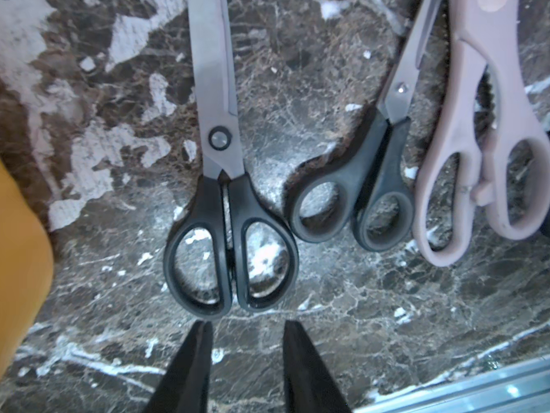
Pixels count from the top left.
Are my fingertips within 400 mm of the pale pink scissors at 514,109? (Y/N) Y
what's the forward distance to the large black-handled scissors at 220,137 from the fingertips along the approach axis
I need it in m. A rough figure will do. 0.05 m
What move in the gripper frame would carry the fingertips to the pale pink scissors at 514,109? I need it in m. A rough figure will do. 0.12 m right, 0.06 m up, 0.06 m forward
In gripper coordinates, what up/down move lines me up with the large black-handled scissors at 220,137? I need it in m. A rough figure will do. 0.05 m up
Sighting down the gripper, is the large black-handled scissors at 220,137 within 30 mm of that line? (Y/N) N
